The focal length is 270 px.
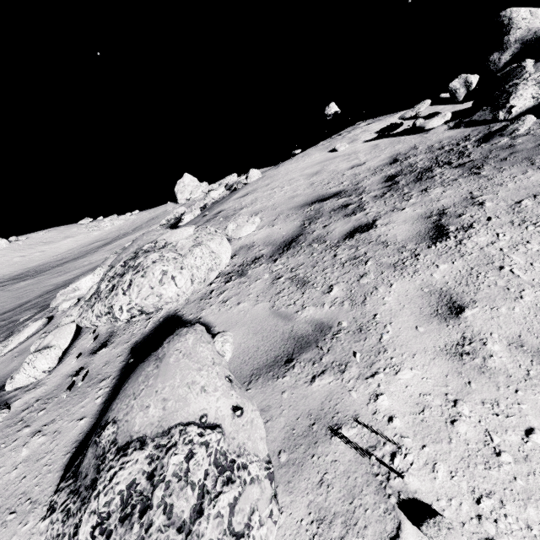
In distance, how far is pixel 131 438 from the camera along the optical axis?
1672mm

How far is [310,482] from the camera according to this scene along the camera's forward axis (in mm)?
1417

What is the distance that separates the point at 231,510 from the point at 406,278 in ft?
7.57

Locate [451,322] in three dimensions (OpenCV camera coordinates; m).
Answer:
(1.36, 0.39, 2.02)

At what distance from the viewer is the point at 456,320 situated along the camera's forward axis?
6.64 feet

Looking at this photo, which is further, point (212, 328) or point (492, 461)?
point (212, 328)

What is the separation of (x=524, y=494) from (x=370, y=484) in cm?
63

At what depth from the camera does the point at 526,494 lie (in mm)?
1171

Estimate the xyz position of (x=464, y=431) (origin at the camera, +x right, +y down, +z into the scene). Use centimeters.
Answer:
(103, 85, 142)

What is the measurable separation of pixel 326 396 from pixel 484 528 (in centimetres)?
90

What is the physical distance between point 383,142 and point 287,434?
31.9 feet

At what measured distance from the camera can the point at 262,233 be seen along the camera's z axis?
5.15 meters

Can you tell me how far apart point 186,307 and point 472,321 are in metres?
3.28

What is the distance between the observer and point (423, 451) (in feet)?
4.55

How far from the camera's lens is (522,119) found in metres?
5.28

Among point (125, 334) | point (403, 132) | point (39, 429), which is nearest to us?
point (39, 429)

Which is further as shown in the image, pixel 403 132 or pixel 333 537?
pixel 403 132

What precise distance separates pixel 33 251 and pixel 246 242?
34415mm

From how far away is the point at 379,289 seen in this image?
2637 mm

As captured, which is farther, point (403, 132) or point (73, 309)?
point (403, 132)

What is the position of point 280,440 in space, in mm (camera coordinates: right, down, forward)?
(65, 1060, 1675)

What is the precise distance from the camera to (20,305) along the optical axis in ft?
34.7

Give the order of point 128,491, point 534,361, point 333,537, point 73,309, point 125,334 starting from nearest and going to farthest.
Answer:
point 333,537 → point 128,491 → point 534,361 → point 125,334 → point 73,309
